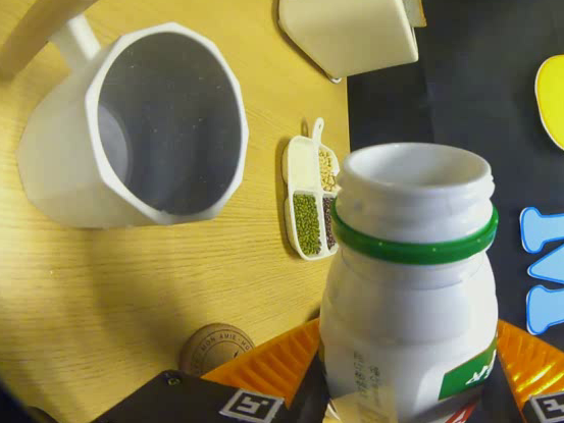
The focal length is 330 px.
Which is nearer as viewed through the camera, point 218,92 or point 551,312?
point 218,92

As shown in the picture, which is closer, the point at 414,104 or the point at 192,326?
the point at 192,326

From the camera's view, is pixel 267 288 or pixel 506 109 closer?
pixel 267 288

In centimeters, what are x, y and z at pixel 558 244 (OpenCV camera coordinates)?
(61.2, 10.3, 56.5)

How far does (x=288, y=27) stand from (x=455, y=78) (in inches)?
19.28

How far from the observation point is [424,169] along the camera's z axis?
82 millimetres

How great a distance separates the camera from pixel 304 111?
508mm

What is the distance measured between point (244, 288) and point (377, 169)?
0.874 ft

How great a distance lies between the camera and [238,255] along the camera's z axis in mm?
327

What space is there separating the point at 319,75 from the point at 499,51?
0.498 metres

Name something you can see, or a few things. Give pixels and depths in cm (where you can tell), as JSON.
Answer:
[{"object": "cream toaster", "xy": [349, 17], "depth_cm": 41.0}, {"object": "small white divided dish", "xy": [311, 200], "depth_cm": 45.1}, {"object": "bottle", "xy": [410, 298], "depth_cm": 7.8}, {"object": "light wooden table", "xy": [86, 298]}, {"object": "round brown coaster", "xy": [217, 349], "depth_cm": 25.9}, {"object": "cup", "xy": [143, 128]}]

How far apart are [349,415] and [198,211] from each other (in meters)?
0.115

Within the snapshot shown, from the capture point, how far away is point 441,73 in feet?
2.306

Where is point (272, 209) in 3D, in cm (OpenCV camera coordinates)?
(-1.1, -0.2, 39.3)

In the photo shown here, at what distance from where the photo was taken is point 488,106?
0.646 metres

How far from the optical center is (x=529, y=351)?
0.086 meters

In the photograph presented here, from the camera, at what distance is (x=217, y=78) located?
161 mm

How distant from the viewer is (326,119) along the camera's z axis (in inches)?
22.98
